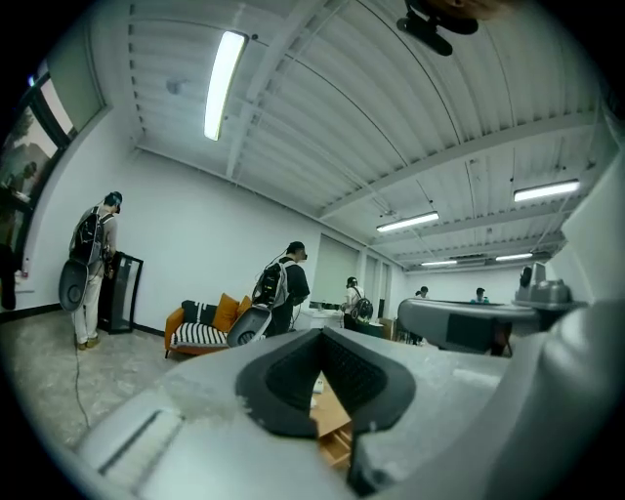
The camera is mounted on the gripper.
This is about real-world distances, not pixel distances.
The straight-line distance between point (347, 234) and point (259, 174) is 89.9in.
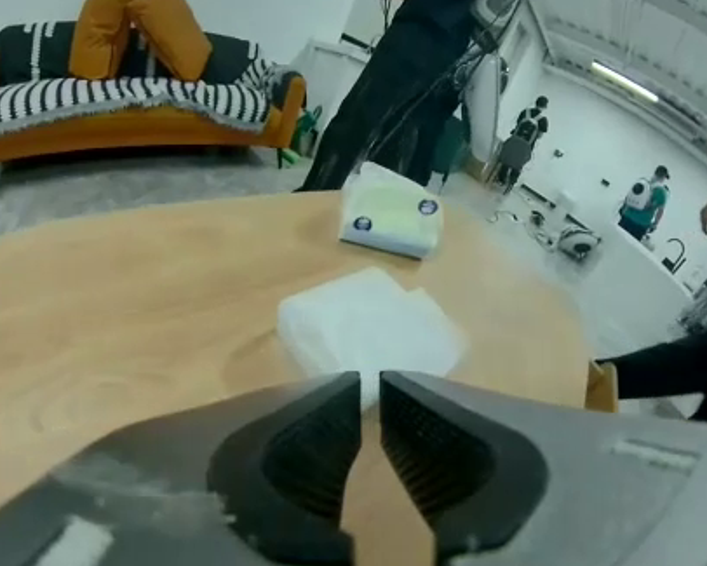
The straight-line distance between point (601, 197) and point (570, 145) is 42.1in.
